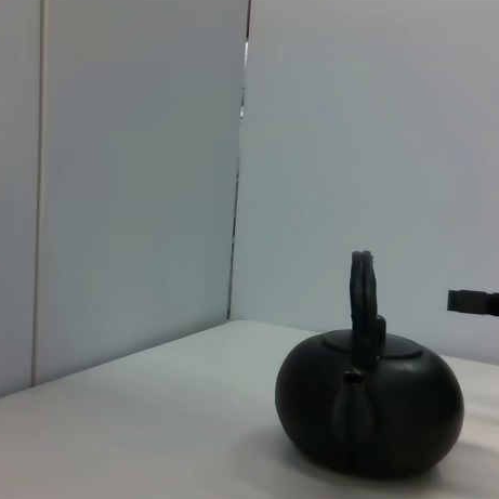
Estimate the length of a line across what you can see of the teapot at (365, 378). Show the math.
True span ≈ 11.4 cm
Edge pixels: (286, 433), (417, 343)
Span in pixels = √((417 - 286)² + (433 - 343)²) = 159 px
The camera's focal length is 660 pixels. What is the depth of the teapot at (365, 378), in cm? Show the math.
Depth = focal length × true span / span in pixels = 660 × 11.4 / 159 = 47.3 cm
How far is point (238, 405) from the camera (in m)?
0.605
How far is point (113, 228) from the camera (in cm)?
71.4
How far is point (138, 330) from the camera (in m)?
0.777
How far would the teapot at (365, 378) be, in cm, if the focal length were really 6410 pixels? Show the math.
Depth = focal length × true span / span in pixels = 6410 × 11.4 / 159 = 459.6 cm
